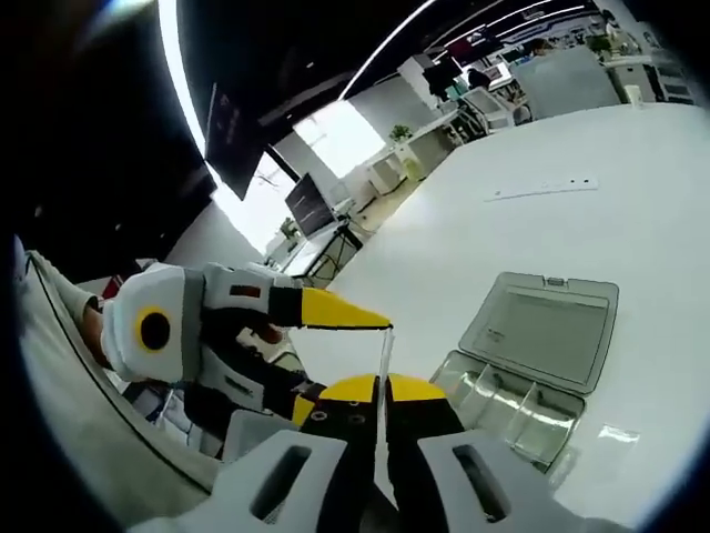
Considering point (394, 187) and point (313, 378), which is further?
point (394, 187)

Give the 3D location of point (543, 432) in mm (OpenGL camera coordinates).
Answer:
(158, -151, -133)

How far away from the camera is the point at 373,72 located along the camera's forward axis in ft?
12.993

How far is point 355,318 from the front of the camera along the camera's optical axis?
0.389ft

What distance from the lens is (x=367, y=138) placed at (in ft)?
15.004

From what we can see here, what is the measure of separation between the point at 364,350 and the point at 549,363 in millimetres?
330

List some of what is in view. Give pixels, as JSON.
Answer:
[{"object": "thin transparent plastic divider sheet", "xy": [385, 353]}, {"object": "wide white counter", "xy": [621, 167]}]

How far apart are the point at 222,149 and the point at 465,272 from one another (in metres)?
1.023

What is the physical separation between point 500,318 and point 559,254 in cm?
14.5

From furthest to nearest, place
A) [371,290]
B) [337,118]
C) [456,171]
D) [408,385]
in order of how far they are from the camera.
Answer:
[337,118], [456,171], [371,290], [408,385]

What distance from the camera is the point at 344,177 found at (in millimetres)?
4606

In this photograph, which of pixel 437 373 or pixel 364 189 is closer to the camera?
pixel 437 373

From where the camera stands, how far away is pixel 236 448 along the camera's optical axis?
7.69 inches

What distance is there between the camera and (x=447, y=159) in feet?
3.409

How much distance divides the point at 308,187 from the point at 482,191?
638mm

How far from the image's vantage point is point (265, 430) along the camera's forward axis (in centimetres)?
25.0

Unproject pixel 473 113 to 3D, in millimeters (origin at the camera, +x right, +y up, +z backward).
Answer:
(1679, 2627, -3037)

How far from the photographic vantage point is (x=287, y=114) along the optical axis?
141.46 inches
